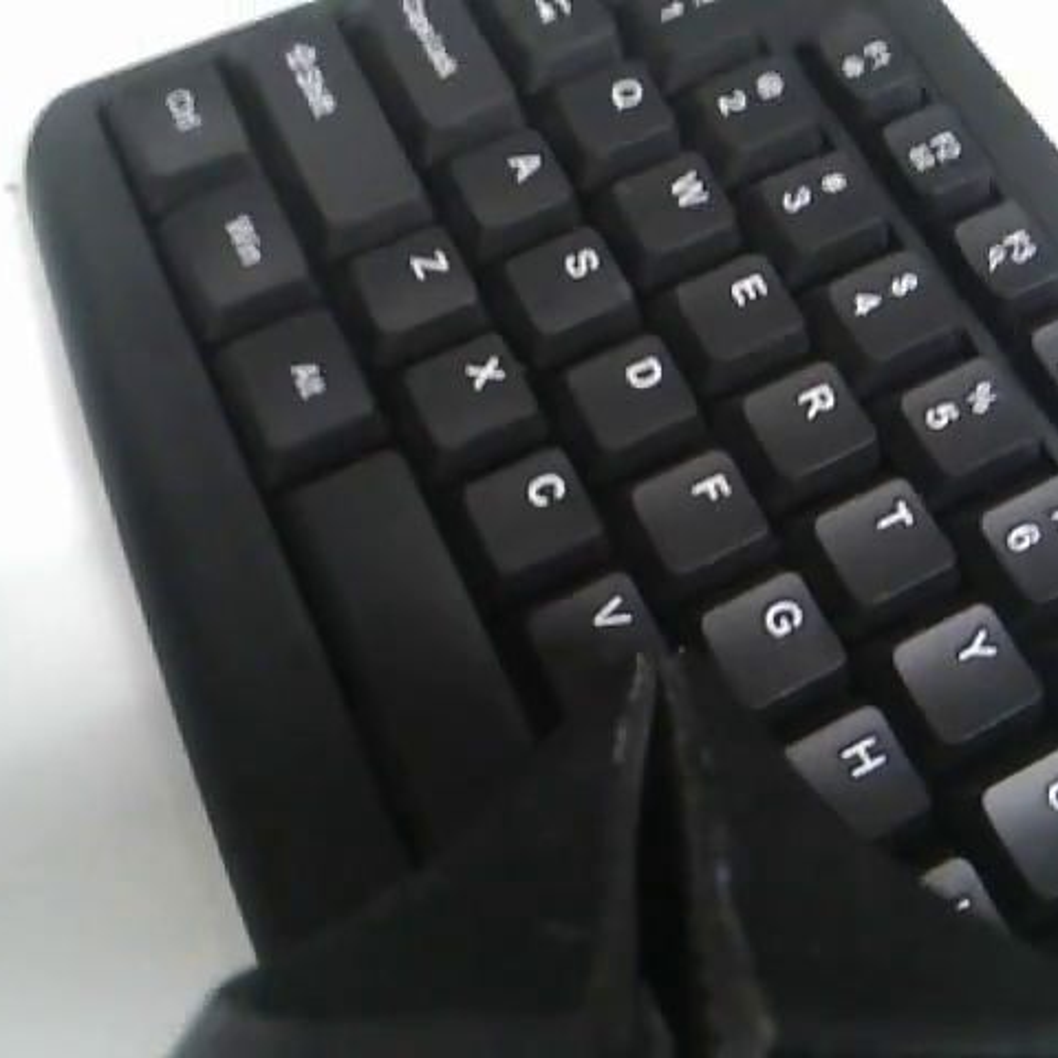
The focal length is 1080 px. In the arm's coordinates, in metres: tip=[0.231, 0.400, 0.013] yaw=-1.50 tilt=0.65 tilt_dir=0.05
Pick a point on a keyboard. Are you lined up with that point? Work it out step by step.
Keyboard: pixel (523, 340)
Going straight down, the gripper lands at: (652, 793)
Offset right in the image ≈ -0.019 m
Offset up in the image ≈ 0.060 m
Image right, in the arm's axes = (cos(yaw), sin(yaw)) = (cos(-1.50), sin(-1.50)) = (0.071, -0.997)
Image up, in the arm's axes = (-sin(yaw), cos(yaw)) = (0.997, 0.071)
Move = offset right × image right + offset up × image up = -0.019 × (0.071, -0.997) + 0.060 × (0.997, 0.071) = (0.058, 0.023) m
Target = tip + move = (0.231, 0.400) + (0.058, 0.023) = (0.289, 0.423) m
Length of the move = √(0.058² + 0.023²) = 0.062 m
Lined up (within 0.02 m)? 0.062 ≥ 0.02, so no
